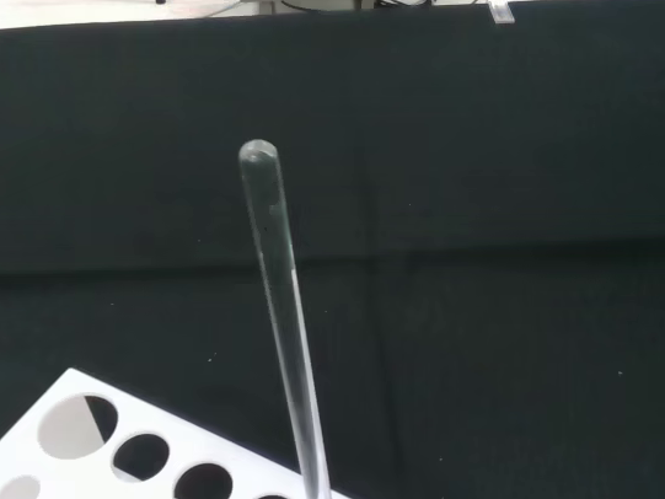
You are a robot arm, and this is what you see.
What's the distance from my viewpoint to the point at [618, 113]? 60.4 centimeters
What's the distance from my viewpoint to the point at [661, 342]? 43.5 centimeters
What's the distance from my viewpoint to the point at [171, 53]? 68.3 centimeters
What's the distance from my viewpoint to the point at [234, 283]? 47.2 centimeters
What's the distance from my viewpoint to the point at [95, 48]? 69.0 centimeters
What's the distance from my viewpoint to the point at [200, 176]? 55.3 centimeters
